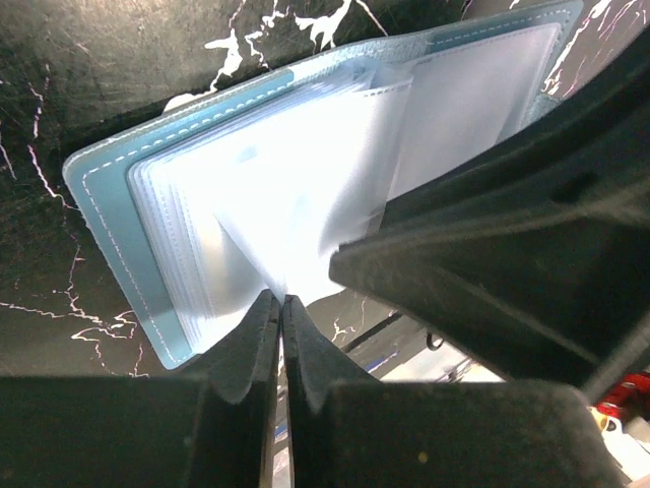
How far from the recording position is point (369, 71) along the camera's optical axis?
0.122 metres

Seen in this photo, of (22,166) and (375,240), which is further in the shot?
(375,240)

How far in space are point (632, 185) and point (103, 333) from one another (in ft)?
0.458

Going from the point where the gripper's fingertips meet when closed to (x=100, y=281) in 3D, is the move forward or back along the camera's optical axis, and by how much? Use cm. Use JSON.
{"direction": "back", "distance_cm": 3.2}

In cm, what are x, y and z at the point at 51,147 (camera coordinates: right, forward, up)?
(-5.5, 8.4, 1.9)

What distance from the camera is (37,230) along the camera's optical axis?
0.094 metres

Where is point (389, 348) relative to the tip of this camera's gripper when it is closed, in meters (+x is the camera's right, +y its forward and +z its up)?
(0.070, 0.234, -0.070)

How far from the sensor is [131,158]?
9.6cm

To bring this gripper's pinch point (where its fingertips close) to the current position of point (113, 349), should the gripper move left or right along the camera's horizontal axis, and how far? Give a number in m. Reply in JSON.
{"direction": "left", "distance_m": 0.055}

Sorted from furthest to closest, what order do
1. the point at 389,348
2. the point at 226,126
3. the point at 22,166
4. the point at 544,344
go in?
the point at 389,348
the point at 544,344
the point at 226,126
the point at 22,166

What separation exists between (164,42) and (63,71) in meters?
0.020

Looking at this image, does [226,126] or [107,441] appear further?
[226,126]

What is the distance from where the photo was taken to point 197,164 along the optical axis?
0.106 metres

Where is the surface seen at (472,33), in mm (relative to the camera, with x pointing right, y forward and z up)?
(46, 142, 66)

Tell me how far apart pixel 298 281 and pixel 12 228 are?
9.0 cm

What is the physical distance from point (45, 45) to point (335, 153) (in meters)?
0.077

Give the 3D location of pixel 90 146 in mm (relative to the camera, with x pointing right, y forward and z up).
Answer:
(-50, 89, 21)

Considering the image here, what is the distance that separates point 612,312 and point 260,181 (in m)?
0.093

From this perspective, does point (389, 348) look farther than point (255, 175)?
Yes

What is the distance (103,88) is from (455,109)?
0.380 ft

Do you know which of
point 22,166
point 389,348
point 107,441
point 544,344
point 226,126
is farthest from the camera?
point 389,348

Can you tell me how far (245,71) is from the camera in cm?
10.3

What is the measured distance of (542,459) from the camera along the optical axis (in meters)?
0.031

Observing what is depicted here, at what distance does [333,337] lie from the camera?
0.273 metres

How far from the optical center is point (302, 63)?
0.362 feet

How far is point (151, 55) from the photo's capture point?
85 millimetres

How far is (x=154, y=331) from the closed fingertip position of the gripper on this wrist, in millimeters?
43
